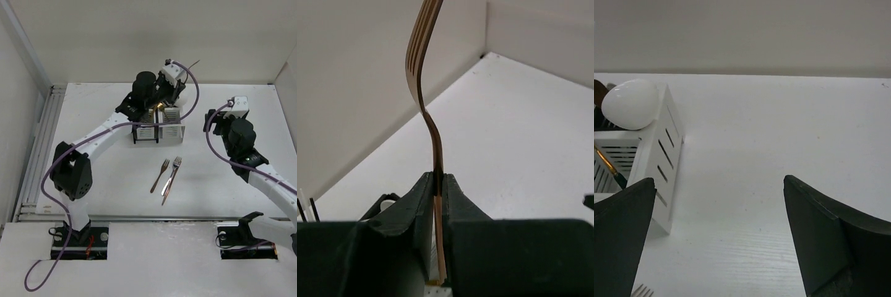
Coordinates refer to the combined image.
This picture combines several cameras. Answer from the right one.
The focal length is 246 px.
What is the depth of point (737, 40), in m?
0.498
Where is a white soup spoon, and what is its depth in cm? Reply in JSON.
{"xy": [630, 102], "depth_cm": 25.0}
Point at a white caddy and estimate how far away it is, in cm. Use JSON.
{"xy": [661, 143], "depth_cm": 33.3}
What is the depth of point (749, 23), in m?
0.467
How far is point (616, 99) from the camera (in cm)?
24.3
